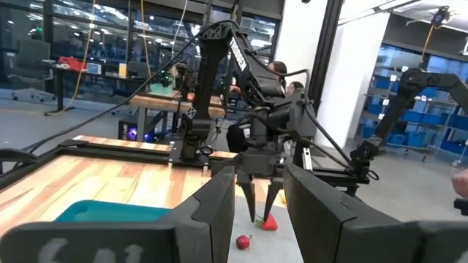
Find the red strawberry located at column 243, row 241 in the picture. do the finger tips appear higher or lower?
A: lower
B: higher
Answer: B: higher
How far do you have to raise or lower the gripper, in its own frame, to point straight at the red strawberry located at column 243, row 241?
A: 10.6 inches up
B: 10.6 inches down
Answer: B: 10.6 inches down
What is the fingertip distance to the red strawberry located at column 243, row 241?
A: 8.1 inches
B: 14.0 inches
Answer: B: 14.0 inches
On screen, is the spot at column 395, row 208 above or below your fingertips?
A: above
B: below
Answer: B: below
